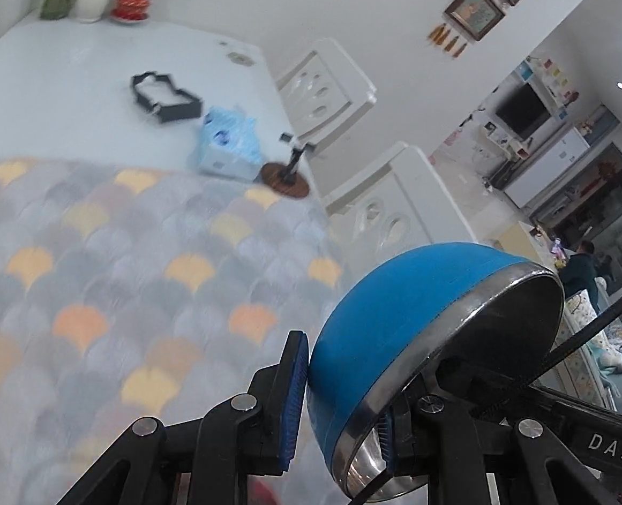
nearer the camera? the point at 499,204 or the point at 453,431 the point at 453,431
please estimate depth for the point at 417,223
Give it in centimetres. ~53.0 cm
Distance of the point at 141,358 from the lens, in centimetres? ~27.9 cm
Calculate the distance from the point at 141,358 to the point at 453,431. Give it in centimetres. ~30.0 cm
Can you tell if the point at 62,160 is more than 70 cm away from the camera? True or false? false
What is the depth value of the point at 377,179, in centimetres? ~60.4 cm
